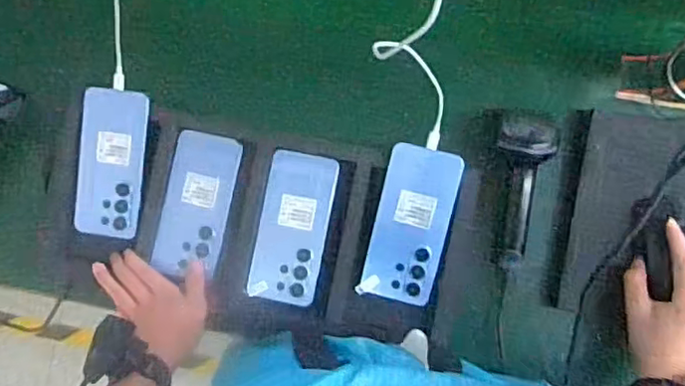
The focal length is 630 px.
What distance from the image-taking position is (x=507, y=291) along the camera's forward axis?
26.39 inches

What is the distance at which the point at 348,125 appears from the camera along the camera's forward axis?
0.698 metres

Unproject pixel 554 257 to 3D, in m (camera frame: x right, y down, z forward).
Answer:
(0.226, 0.069, 0.670)

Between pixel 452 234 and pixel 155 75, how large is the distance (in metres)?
0.373

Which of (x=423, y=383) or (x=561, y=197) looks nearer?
(x=423, y=383)

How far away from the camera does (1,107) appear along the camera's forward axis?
732 mm

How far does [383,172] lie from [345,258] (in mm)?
104

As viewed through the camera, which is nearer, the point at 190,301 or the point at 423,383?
the point at 423,383

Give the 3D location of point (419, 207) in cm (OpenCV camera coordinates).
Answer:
(8.4, 1.6, 68.1)

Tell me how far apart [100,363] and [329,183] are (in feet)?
0.977

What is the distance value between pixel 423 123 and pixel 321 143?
4.61 inches

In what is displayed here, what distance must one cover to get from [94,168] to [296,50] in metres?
0.269

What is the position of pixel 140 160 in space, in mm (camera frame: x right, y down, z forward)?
(-231, -37, 720)

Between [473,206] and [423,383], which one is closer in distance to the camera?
[423,383]

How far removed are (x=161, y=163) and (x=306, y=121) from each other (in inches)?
6.86

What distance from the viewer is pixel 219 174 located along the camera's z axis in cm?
71.9

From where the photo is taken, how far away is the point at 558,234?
66.4 cm

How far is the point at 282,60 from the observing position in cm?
69.3

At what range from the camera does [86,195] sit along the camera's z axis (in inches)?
28.42

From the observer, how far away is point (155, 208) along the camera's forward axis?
2.376 feet

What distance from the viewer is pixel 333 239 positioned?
0.706 meters
